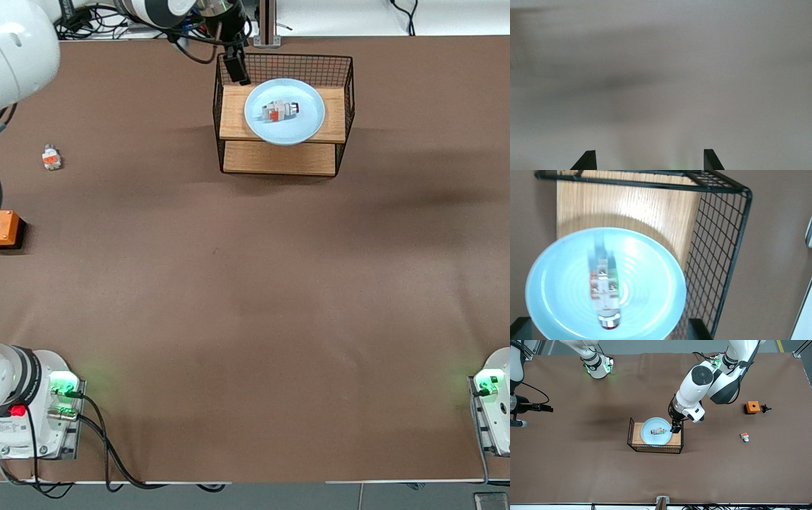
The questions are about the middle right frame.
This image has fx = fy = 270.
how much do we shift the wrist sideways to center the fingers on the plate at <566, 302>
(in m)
From here, 0.064 m to the left.
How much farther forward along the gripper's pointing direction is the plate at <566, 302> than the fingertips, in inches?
Approximately 6.3 in.
